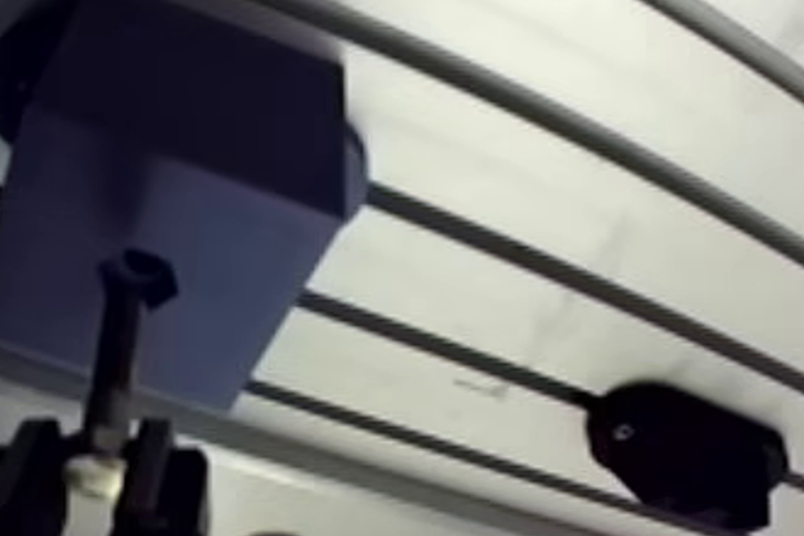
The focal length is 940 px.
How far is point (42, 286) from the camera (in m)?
0.224
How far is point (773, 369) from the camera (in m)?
0.332
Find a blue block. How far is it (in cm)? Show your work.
Location: (186, 162)
Opposite edges: (13, 149), (323, 252)
Apparent span = √((323 - 13)² + (252 - 149)²) = 327 px
Physical span ≈ 7.3 cm
Distance from the camera = focal length · physical span / apparent span = 940 · 7.3 / 327 = 21.0 cm
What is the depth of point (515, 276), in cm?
30.4
